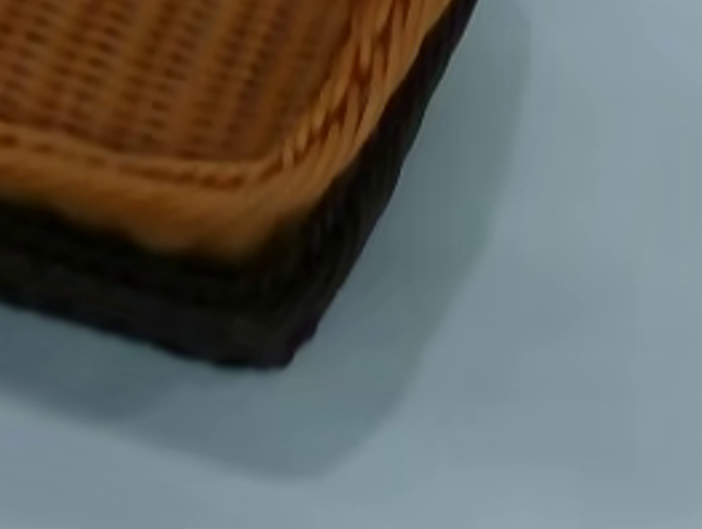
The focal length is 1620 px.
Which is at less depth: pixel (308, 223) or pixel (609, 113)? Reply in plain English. It looks like pixel (308, 223) is nearer.
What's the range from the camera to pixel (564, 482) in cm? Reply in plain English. About 49.3 cm from the camera.
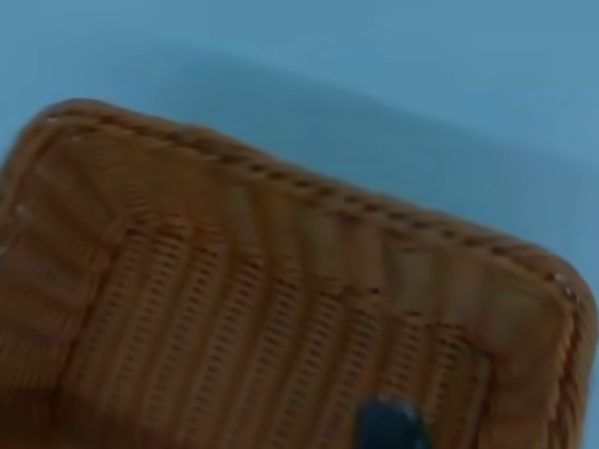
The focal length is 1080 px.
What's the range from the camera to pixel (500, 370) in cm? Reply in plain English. About 56.4 cm from the camera.
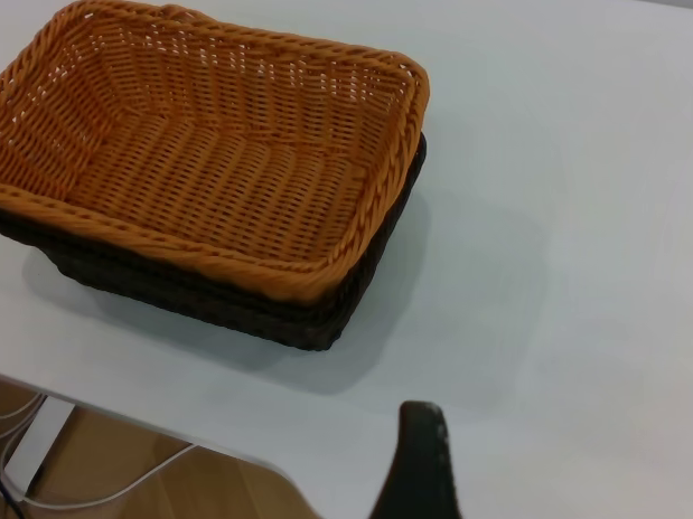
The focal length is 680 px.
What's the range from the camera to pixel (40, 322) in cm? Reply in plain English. About 54.1 cm from the camera.
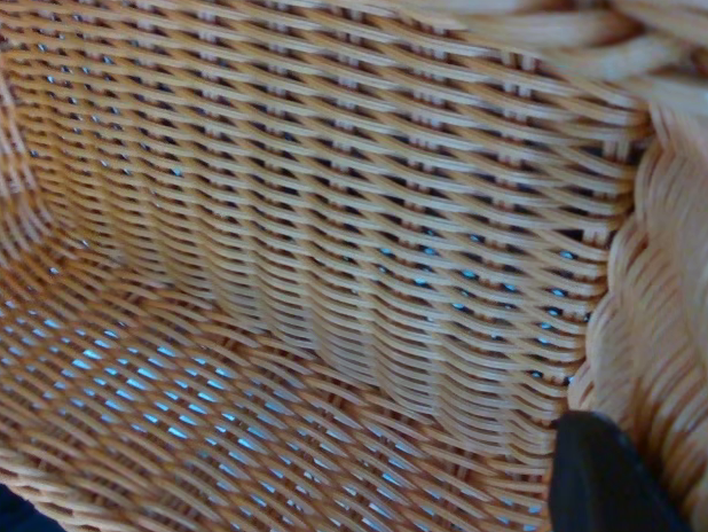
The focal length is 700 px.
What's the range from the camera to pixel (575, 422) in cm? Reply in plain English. About 11.8 cm from the camera.
